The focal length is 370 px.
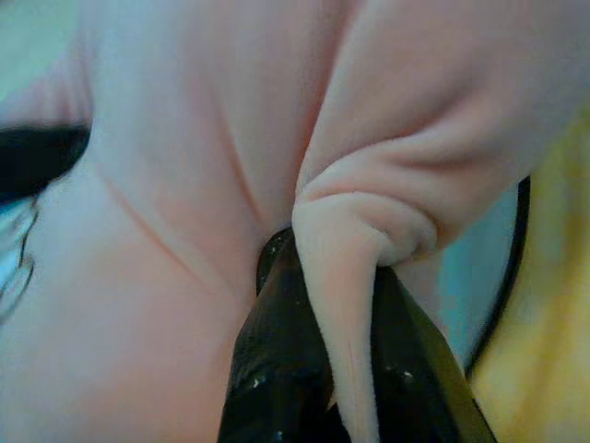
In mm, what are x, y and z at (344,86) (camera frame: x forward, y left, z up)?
(74, -10, 26)

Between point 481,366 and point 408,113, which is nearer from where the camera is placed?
point 408,113

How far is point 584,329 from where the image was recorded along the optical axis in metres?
0.149

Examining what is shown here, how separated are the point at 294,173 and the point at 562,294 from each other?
0.139 metres

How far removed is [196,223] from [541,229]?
6.20 inches

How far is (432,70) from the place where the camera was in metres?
0.066

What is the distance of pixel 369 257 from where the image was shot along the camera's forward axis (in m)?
0.065

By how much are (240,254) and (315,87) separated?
0.044 metres

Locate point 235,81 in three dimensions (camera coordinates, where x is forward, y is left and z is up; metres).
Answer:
(0.085, 0.014, 0.031)

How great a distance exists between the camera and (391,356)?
0.056m

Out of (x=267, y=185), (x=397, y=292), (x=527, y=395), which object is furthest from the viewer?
(x=527, y=395)

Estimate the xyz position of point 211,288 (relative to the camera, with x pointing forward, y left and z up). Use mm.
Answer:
(96, 22, -18)

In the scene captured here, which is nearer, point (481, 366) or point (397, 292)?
point (397, 292)

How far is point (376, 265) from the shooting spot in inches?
2.59

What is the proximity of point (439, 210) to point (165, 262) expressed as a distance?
2.77 inches

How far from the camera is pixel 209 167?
0.096 meters

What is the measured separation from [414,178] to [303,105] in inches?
1.14

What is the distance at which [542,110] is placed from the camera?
6.7 centimetres

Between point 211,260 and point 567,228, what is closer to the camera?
point 211,260

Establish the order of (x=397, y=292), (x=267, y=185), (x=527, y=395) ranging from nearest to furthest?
(x=397, y=292), (x=267, y=185), (x=527, y=395)

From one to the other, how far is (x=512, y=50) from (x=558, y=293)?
137 millimetres

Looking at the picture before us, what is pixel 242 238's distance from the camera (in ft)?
0.310

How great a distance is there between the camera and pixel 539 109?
0.220ft
